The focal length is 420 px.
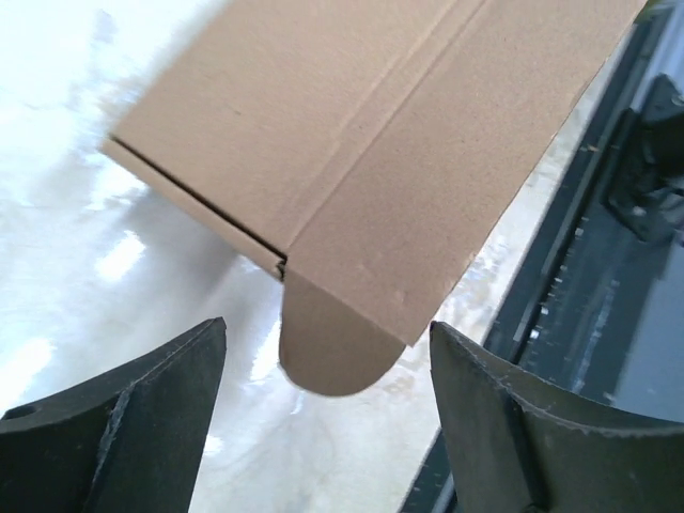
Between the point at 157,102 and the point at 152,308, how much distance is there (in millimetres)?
118

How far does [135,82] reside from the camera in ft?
0.788

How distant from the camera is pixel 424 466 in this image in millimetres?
296

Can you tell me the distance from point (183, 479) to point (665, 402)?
1.564ft

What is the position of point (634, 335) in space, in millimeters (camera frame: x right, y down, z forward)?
(278, 73, 402)

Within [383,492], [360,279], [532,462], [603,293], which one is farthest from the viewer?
[603,293]

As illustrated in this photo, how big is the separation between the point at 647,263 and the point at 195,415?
46.6 centimetres

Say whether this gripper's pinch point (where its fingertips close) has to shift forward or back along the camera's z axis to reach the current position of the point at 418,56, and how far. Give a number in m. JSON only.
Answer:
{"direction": "forward", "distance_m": 0.019}

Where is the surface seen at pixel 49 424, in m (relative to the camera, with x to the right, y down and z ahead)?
(-0.045, 0.025, 0.062)

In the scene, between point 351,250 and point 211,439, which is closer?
point 351,250

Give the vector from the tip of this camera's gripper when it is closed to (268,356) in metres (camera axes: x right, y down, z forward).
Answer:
(-0.041, 0.035, 0.109)

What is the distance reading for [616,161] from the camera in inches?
16.81

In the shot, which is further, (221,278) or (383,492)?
(383,492)

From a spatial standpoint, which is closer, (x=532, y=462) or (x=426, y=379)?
(x=532, y=462)

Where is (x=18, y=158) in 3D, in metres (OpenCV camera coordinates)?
(-0.170, -0.052, 0.212)

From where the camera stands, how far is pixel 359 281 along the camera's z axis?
14.1 cm

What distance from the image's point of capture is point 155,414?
93 millimetres

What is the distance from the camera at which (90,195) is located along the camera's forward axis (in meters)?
0.224

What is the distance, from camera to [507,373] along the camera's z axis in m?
0.095

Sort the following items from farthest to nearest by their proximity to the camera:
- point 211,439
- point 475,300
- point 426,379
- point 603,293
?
point 603,293, point 475,300, point 426,379, point 211,439

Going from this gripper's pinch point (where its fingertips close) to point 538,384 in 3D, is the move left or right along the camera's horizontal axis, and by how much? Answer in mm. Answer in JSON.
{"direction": "right", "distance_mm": 49}

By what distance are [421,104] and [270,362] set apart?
6.87 inches

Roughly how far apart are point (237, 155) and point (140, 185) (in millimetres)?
111

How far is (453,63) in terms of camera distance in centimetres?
16.5

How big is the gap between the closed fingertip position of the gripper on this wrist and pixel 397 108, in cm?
8.8

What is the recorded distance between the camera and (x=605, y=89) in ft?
1.445

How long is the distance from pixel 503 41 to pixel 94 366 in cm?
24.9
